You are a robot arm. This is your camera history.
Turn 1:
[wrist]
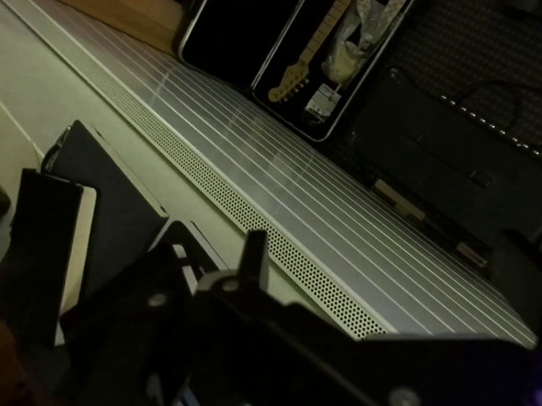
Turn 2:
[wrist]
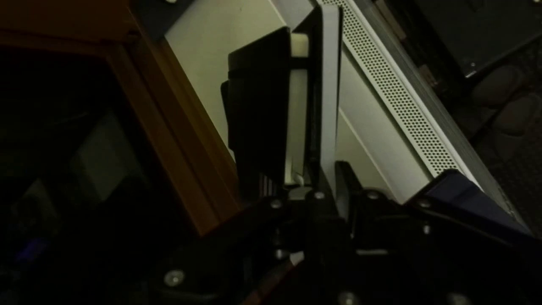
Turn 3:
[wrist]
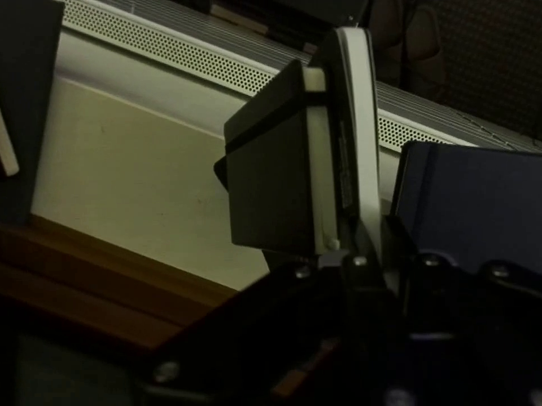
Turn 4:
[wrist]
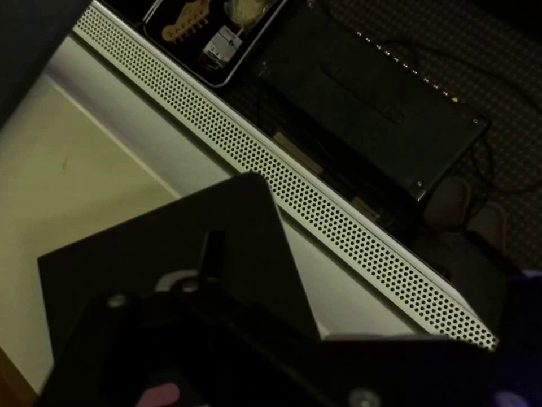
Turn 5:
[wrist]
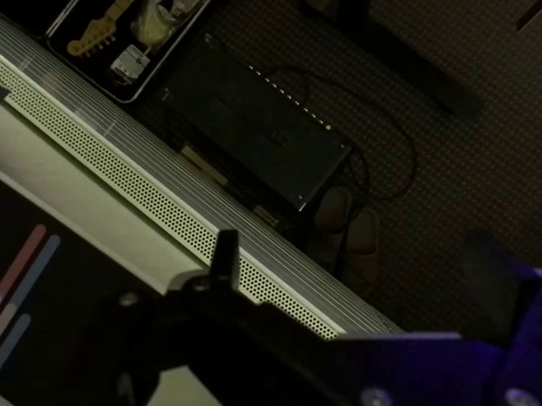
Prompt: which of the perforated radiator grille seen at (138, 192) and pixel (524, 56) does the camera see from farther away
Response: pixel (524, 56)

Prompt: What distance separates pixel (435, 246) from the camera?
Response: 52.8 inches

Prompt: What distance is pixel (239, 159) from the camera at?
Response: 39.0 inches

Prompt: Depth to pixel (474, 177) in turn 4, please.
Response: 45.7 inches

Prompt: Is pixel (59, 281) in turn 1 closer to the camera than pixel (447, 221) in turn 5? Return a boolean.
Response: true

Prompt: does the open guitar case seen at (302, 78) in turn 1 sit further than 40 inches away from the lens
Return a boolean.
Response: true

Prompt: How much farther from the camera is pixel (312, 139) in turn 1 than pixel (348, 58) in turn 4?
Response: 19.3 inches

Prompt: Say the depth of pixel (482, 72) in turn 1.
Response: 46.2 inches

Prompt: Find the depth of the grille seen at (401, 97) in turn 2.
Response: 17.3 inches

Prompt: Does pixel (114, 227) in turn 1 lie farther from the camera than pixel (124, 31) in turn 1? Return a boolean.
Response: false

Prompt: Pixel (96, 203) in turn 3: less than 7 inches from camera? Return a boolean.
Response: false

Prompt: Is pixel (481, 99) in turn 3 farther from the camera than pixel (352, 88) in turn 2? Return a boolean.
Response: true

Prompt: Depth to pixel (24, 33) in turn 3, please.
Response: 13.5 inches

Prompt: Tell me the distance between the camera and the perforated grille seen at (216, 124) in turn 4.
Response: 16.2 inches

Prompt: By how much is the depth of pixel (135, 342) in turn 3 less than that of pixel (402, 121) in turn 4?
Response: 17.1 inches

